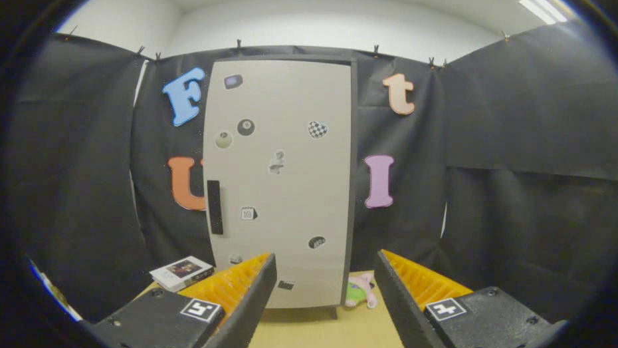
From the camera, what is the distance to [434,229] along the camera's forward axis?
112.1cm

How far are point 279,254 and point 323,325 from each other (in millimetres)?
380

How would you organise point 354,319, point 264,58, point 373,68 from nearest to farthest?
1. point 264,58
2. point 354,319
3. point 373,68

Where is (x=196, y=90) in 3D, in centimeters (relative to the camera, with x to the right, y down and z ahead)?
(-62.1, -52.5, 99.7)

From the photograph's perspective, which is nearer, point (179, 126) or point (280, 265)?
point (280, 265)

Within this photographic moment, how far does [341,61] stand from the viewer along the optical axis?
1.667 ft

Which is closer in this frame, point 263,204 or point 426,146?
point 263,204

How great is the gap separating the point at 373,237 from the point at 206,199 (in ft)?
2.996

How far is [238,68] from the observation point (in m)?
0.503

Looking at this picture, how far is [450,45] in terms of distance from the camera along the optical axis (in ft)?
3.505

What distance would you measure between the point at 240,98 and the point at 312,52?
31.96 inches

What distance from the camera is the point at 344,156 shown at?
0.520 meters

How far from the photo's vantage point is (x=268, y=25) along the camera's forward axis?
1044 millimetres

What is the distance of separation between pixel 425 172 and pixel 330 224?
2.756ft

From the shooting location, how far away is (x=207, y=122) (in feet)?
1.669

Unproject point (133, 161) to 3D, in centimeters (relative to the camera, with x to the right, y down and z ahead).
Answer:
(-97.3, -8.5, 91.7)

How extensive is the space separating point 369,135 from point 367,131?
0.084 ft

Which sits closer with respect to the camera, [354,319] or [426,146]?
[354,319]

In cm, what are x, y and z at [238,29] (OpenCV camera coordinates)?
(-46.5, -105.0, 103.6)

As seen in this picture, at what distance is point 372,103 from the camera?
3.513ft

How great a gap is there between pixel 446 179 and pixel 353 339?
1.079m

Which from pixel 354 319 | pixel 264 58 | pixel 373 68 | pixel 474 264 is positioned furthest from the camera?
pixel 373 68

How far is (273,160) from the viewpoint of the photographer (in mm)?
519
